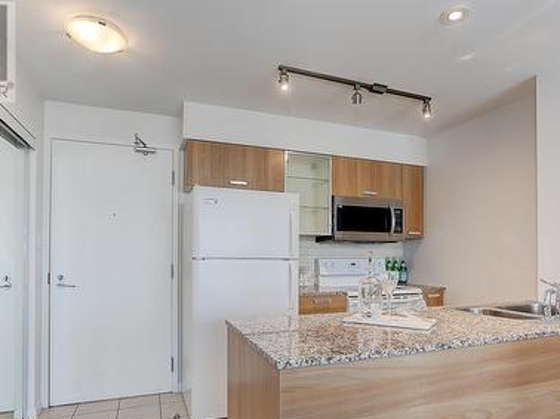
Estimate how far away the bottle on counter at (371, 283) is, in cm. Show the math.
Opposite edges: (370, 256), (370, 318)
Actual size ≈ 26.6 cm
Size in pixels = 318 - 256 = 62 px
Focal length ≈ 380 px
Distance from the camera = focal length * actual size / size in pixels = 380 * 26.6 / 62 = 163.0 cm
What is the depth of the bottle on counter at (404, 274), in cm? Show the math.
Opposite edges: (404, 260), (402, 284)
Actual size ≈ 26.6 cm
Size in pixels = sqrt((404 - 402)^2 + (284 - 260)^2) = 24 px
Distance from the camera = focal length * actual size / size in pixels = 380 * 26.6 / 24 = 421.2 cm
